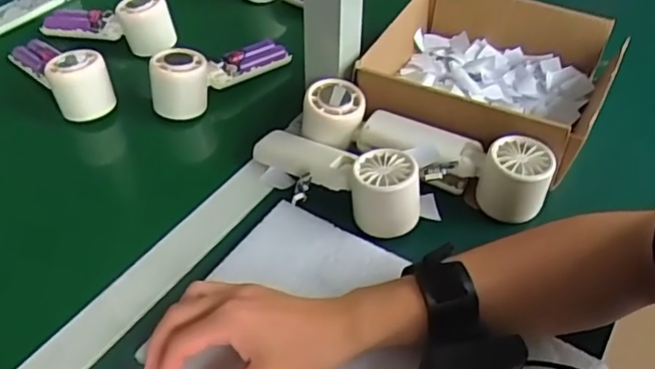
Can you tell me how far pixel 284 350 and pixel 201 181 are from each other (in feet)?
1.122

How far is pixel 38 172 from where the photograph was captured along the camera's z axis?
2.076ft

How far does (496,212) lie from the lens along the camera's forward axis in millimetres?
514

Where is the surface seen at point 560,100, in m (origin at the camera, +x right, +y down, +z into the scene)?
(0.237, -0.085, 0.617)

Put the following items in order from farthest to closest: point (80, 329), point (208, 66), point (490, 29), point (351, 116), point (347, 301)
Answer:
point (490, 29), point (208, 66), point (351, 116), point (80, 329), point (347, 301)

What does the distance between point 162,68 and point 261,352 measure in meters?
0.327

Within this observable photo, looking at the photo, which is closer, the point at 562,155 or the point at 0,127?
the point at 562,155

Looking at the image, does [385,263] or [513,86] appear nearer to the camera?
[385,263]

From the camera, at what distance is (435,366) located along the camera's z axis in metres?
0.378

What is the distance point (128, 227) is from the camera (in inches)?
27.06

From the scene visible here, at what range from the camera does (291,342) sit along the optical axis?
1.234 ft

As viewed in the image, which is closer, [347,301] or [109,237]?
[347,301]

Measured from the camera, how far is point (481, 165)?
1.684 ft

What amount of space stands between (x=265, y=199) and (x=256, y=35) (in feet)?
1.202

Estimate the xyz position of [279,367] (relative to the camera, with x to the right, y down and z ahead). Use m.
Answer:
(-0.029, 0.113, 0.374)

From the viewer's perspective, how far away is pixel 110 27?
0.697 metres

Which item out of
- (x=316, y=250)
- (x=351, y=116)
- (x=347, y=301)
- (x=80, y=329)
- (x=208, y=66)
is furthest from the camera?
(x=208, y=66)

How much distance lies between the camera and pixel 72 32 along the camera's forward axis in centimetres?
71.1

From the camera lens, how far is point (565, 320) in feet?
1.371

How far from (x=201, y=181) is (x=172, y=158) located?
0.044 metres

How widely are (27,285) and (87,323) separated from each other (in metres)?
0.301

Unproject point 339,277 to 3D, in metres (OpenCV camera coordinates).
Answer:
(0.009, 0.073, 0.475)

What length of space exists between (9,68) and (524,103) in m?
0.557
